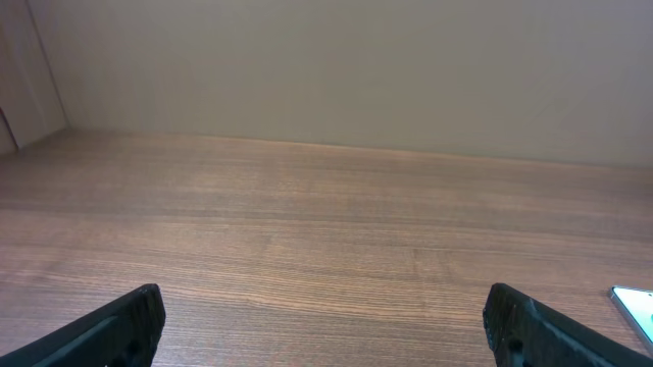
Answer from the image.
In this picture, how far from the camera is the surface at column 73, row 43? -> Roughly 57.6 cm.
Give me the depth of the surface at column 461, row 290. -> Roughly 33.3 cm.
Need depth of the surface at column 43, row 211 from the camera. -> 40.8 cm or so.
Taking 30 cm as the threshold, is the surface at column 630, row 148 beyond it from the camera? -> yes
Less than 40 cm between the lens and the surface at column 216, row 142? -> no
